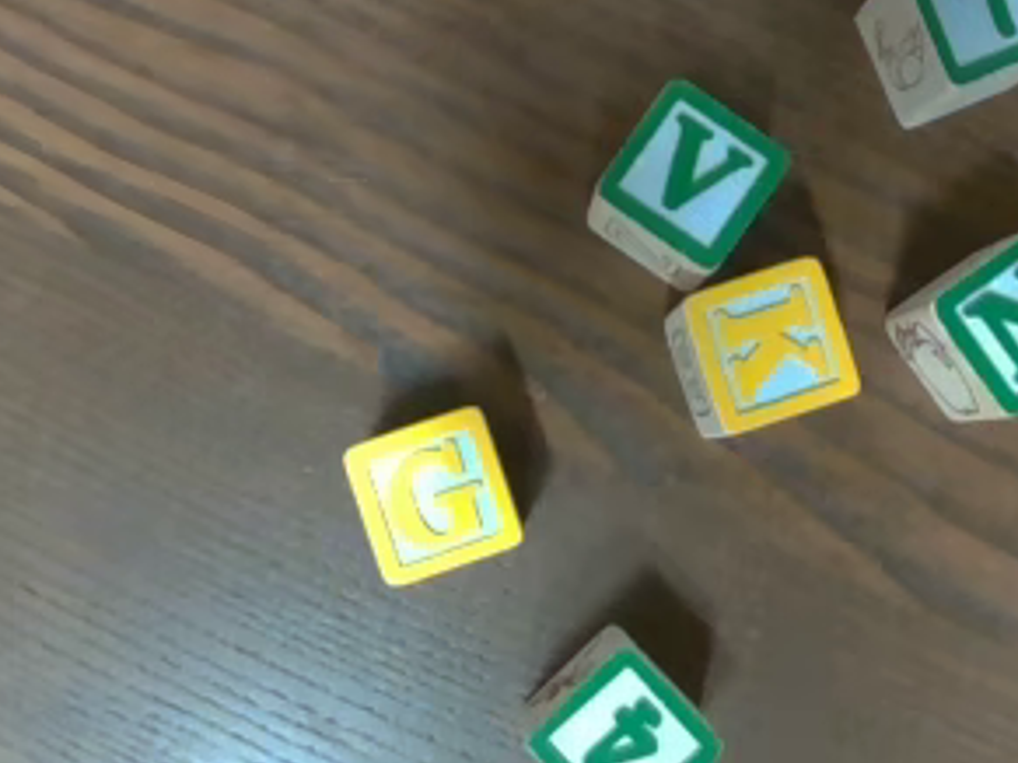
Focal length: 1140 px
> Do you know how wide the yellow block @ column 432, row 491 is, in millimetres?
29 mm.
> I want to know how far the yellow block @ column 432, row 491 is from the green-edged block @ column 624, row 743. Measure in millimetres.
65 mm.
